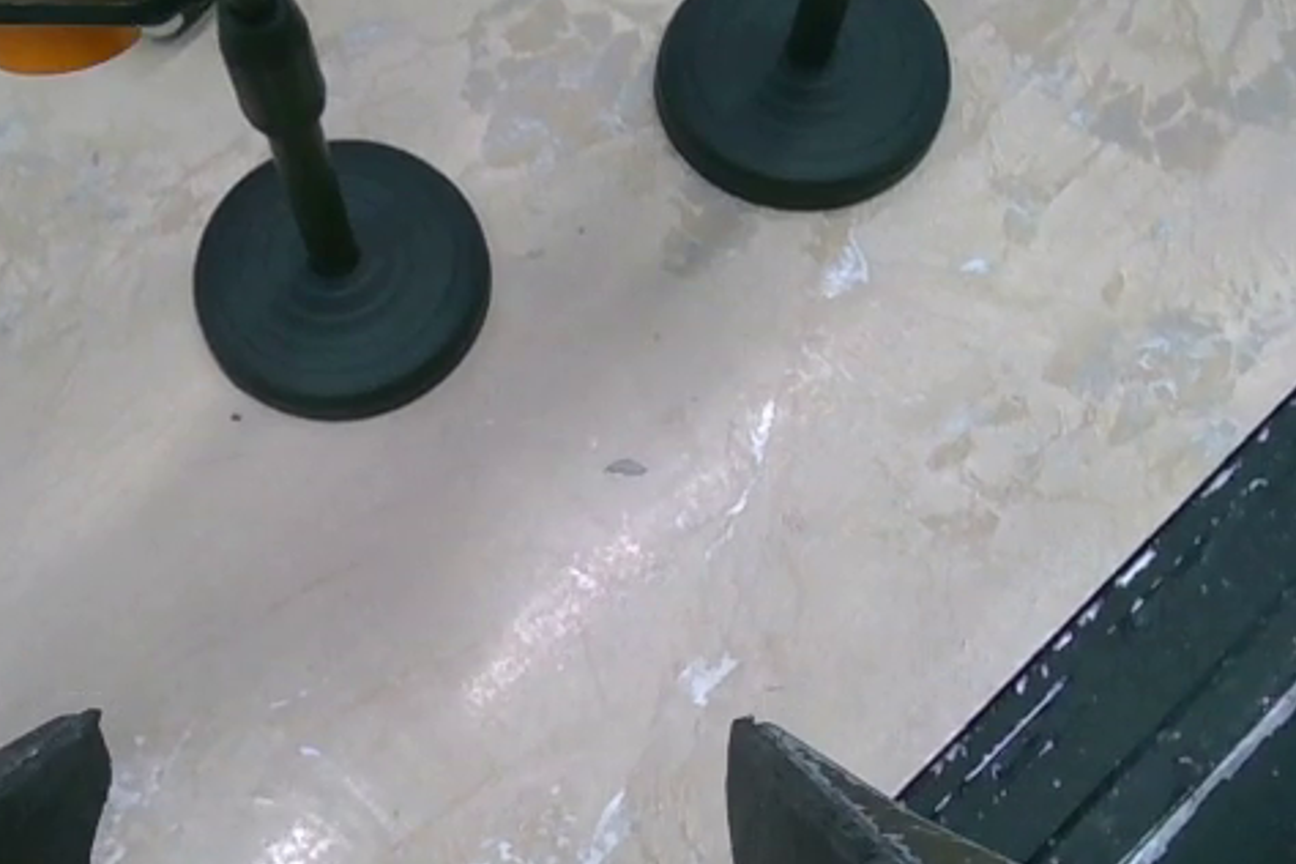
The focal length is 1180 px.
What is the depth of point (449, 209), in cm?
43.5
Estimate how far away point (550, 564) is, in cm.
41.0
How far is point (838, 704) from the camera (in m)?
0.392
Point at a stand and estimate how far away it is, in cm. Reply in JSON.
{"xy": [802, 77], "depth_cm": 43.5}
